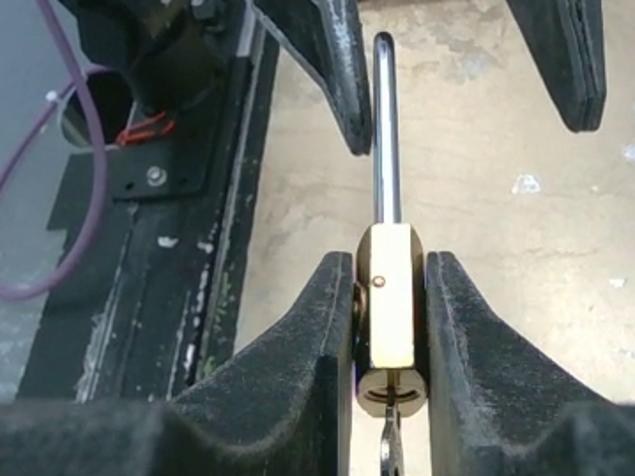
The range from the camera to point (485, 2) is 0.558 m.
Between point (455, 345) and point (147, 174), the one that comes first in depth is point (455, 345).
In the real scene, point (193, 92) and point (455, 345) are separated by 0.496 m, point to point.
Between point (34, 165) and point (315, 432), the nearer to the camera turns out to be point (315, 432).
Relative to the camera, point (193, 92) sits at a depth of 0.565 m.
The distance from the camera to point (600, 186) is 0.451 m.
In the real scene, point (485, 2) and point (147, 174) are separated by 0.277 m, point to point.
